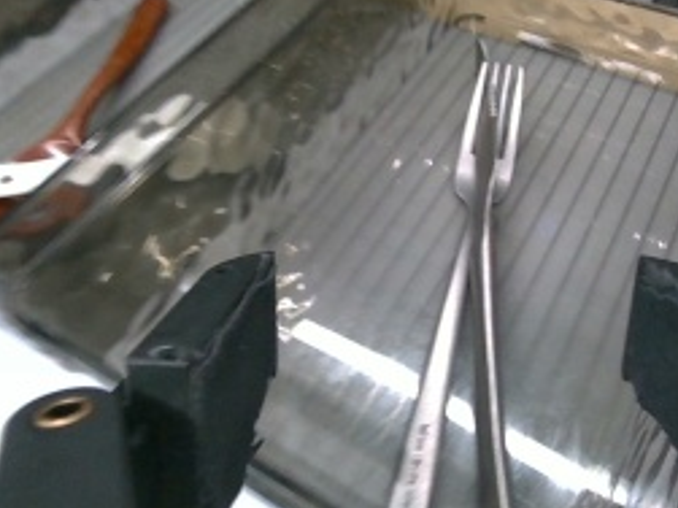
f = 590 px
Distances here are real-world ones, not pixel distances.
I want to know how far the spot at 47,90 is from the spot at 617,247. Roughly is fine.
Straight line: 11 inches.
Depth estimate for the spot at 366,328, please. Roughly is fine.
Estimated at 8 inches.
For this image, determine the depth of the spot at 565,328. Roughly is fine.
Maybe 8 inches.
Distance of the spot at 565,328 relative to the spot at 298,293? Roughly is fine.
Estimated: 4 inches.
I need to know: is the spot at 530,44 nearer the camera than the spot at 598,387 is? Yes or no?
No
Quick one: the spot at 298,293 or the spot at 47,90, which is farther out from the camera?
the spot at 47,90
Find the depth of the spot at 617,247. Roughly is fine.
About 9 inches.
